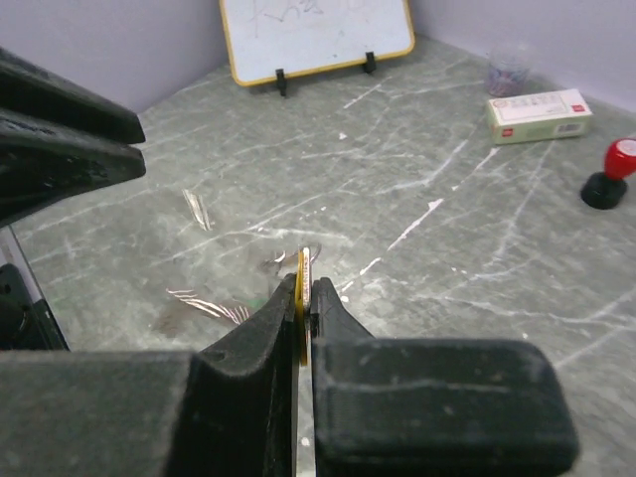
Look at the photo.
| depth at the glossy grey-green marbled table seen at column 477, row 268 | 41.5 cm |
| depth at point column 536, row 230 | 43.2 cm |
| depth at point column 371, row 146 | 54.6 cm |
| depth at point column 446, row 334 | 37.9 cm |
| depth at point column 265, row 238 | 47.9 cm |
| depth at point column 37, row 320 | 44.6 cm |
